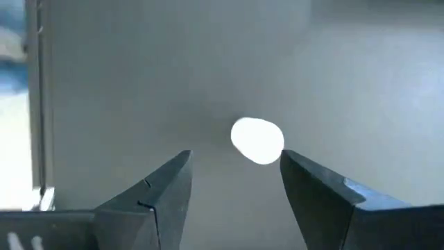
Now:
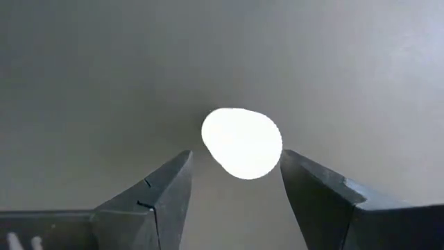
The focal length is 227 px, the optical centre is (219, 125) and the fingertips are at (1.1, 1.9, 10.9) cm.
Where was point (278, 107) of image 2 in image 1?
[288, 121]
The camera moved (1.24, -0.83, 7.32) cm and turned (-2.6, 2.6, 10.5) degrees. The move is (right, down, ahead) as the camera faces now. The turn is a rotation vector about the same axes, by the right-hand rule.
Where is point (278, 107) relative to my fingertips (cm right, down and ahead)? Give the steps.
In image 1: (288, 121)
Lens distortion: small
Corrected for the turn = (288, 121) rotated by (2.6, -2.6, -10.5) degrees = (274, 99)
Parallax in y = 99 - 107 = -8 px, too small to triangulate
Depth ≈ 16.9 cm
Right of the camera = (x - centre x) * depth / focal length = (278 - 219) * 16.9 / 227 = 4.4 cm
Down from the camera = (y - centre y) * depth / focal length = (107 - 125) * 16.9 / 227 = -1.3 cm
Offset = (right, down, depth) - fingertips = (4.4, -1.3, 16.9) - (1.1, 1.9, 10.9) = (3.3, -3.2, 6.0) cm
Would the fingertips close on that exact spot? no
